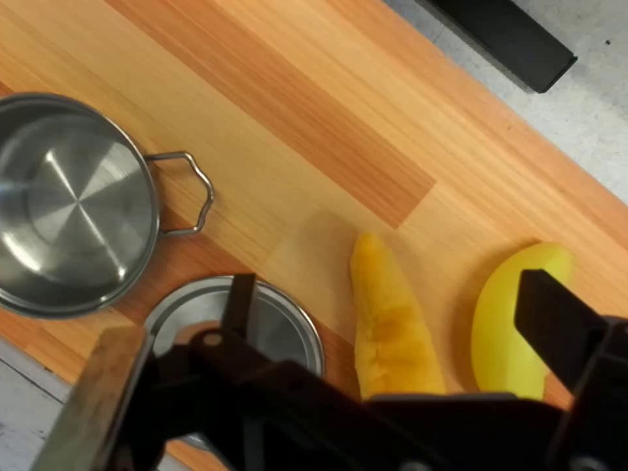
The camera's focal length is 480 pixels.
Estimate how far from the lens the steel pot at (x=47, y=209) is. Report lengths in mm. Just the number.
232
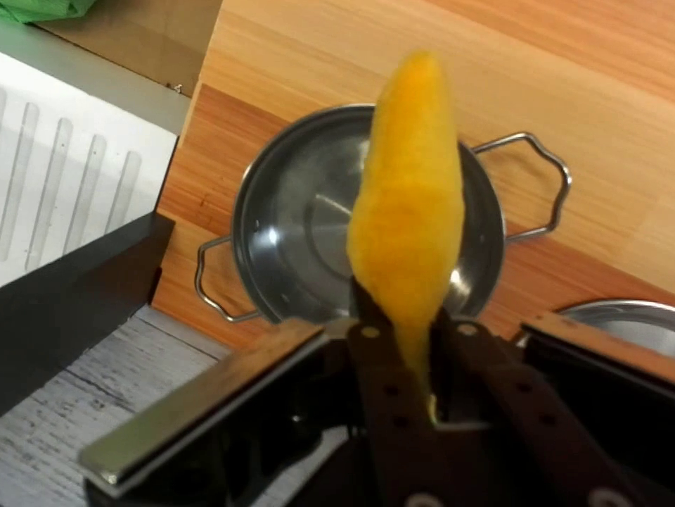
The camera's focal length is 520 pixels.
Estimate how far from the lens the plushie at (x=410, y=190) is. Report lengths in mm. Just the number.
143
